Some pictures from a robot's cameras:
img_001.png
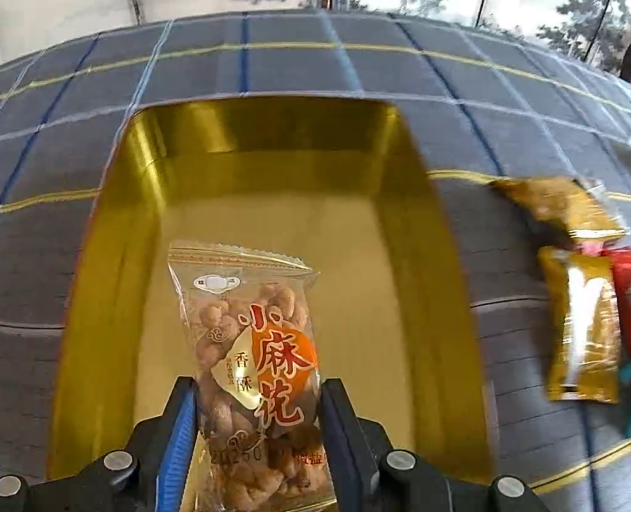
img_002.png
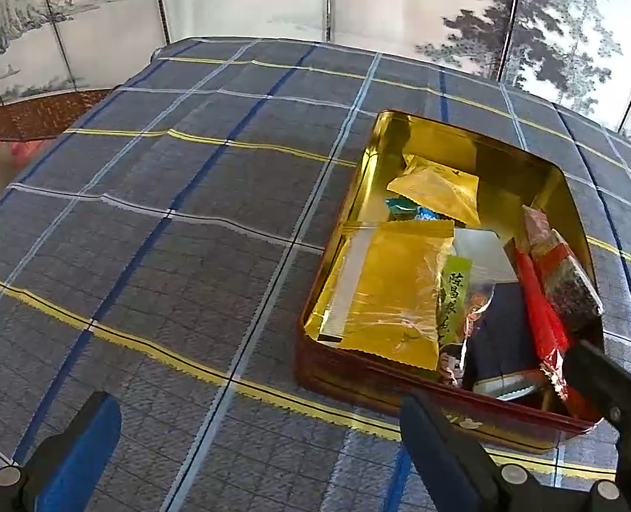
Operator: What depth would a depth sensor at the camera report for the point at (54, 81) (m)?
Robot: around 1.165 metres
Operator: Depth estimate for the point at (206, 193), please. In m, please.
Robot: around 0.302 metres
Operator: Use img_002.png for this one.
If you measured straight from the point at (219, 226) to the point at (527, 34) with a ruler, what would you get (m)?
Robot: around 1.011 metres
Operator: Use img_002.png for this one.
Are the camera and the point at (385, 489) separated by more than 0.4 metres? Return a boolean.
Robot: false
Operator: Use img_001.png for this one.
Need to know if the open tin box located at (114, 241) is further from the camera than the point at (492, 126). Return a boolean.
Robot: false
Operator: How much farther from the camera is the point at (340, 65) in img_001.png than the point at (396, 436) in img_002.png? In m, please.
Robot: 0.176 metres
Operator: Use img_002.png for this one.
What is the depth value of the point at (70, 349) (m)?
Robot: around 0.201 metres
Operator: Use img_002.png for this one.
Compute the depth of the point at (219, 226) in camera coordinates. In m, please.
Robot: around 0.277 metres
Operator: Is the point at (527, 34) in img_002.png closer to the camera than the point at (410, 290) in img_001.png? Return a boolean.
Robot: false
